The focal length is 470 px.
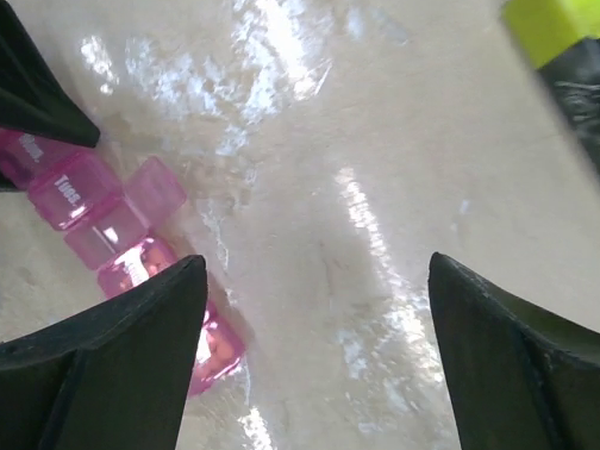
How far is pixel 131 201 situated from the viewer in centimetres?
26.4

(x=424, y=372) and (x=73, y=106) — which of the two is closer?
(x=73, y=106)

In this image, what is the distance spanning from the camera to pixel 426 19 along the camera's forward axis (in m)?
0.278

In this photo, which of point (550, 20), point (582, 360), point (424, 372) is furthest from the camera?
point (424, 372)

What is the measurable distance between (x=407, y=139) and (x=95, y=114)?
188 mm

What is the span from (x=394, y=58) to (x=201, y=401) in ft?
0.769

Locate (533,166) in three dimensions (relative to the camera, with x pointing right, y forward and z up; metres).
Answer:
(0.141, 0.275, 0.036)

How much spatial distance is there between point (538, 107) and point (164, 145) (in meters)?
0.227

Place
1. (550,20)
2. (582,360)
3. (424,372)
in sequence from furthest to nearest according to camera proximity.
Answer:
(424,372) → (550,20) → (582,360)

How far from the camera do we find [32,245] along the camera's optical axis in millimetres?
284

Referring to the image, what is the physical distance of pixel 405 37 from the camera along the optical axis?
27.8 cm

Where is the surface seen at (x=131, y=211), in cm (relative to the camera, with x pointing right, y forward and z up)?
(-9.4, 26.4, 0.8)

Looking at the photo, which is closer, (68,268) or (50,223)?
(50,223)

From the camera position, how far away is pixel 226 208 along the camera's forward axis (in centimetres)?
28.1

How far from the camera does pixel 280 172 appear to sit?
0.280 metres

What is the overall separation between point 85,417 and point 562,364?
0.241ft

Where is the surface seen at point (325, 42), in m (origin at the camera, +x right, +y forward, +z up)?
(0.016, 0.279, 0.111)

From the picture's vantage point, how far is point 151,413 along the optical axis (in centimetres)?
10.4

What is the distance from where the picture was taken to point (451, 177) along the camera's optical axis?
27.7cm

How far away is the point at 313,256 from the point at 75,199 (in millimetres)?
135

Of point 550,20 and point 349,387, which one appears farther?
point 349,387

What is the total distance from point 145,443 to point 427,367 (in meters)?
0.209

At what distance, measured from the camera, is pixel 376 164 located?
0.278m
